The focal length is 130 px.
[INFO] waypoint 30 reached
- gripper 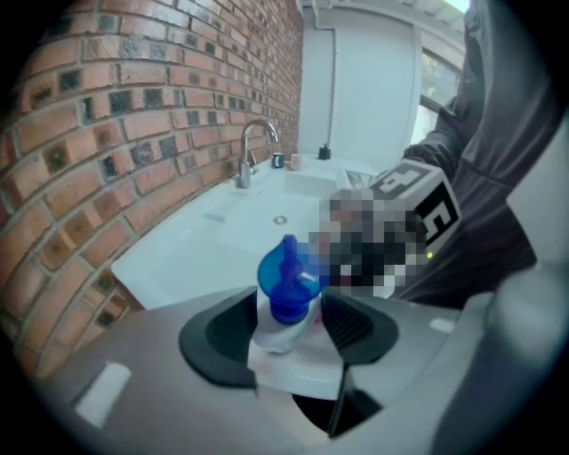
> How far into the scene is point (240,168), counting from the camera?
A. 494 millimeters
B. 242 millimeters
A.
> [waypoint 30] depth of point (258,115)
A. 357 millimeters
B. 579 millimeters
B.
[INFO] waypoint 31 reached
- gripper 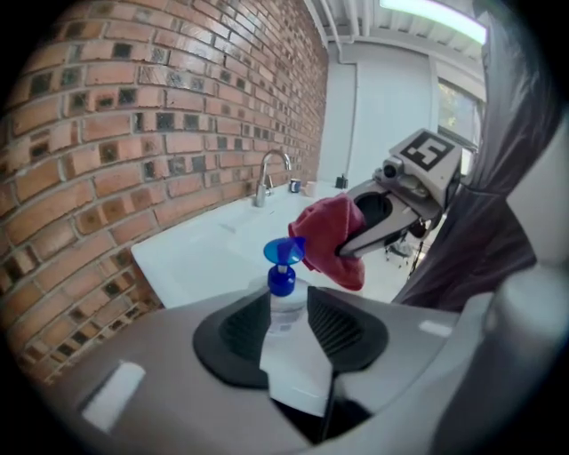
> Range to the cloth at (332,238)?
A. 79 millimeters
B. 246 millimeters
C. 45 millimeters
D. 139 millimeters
D.
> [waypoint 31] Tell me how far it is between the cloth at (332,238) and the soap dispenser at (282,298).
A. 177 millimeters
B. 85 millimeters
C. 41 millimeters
B.
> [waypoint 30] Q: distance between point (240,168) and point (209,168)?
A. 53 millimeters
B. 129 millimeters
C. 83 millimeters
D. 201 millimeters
B.
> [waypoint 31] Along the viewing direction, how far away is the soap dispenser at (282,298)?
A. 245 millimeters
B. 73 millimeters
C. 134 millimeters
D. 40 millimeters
C.
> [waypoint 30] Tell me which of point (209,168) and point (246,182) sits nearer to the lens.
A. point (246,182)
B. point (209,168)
B.
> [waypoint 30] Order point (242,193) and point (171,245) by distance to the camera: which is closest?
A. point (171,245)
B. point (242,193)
A.
